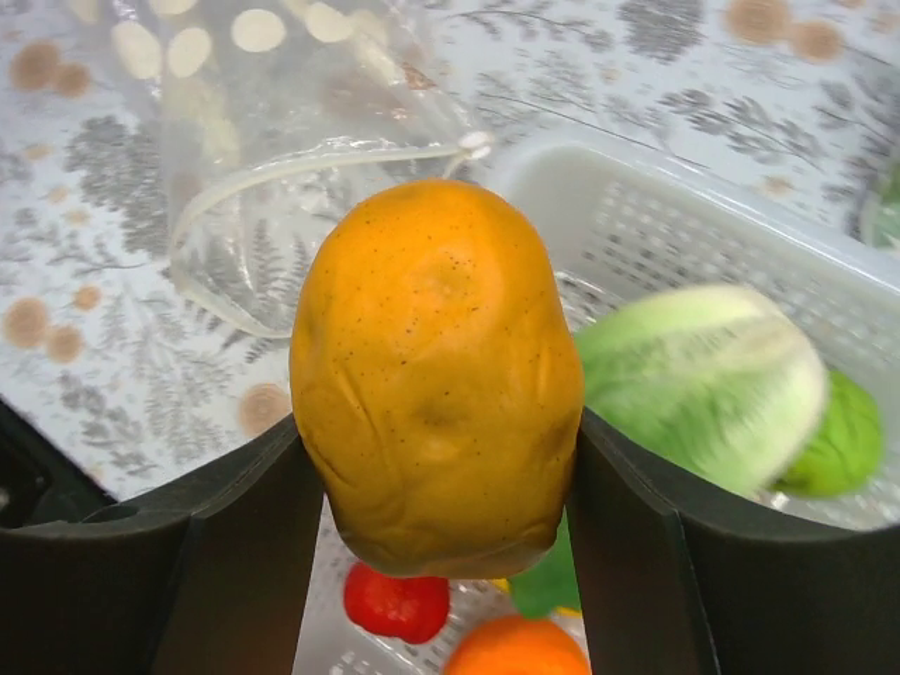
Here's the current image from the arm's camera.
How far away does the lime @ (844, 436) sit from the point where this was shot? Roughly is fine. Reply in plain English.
The camera sees the lime @ (844, 436) at a depth of 10 inches.
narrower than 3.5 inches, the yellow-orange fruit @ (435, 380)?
Yes
